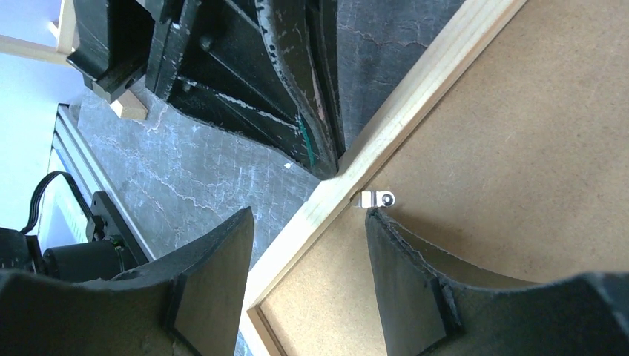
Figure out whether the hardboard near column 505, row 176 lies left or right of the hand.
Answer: Right.
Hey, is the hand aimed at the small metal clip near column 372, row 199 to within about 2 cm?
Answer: nope
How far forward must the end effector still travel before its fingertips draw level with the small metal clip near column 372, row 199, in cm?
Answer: About 0.8 cm, forward only.
